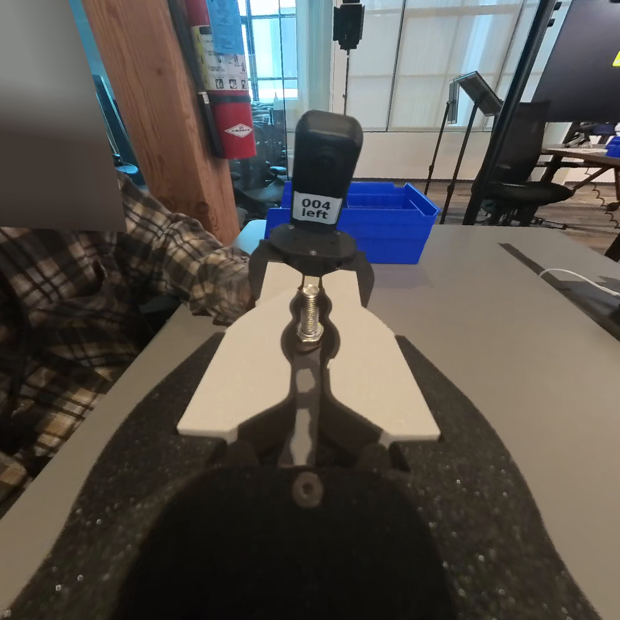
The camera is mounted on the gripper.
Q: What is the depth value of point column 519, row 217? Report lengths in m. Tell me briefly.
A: Point column 519, row 217 sits about 2.725 m away.
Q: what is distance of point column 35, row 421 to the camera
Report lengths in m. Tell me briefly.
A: 0.230 m, roughly.
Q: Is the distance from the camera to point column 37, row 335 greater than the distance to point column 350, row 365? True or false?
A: true
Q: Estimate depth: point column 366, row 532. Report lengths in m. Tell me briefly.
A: Its depth is about 0.044 m.
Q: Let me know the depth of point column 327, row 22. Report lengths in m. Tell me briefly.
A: 3.297 m or so.
